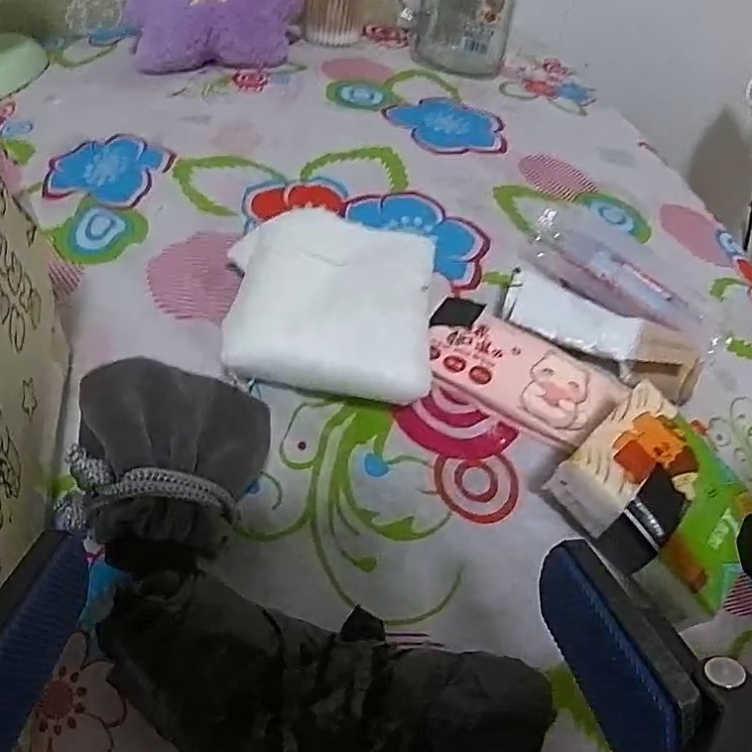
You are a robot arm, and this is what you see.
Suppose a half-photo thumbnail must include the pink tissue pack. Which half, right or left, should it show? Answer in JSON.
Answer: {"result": "right"}
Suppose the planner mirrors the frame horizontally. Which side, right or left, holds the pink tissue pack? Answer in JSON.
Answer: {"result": "left"}
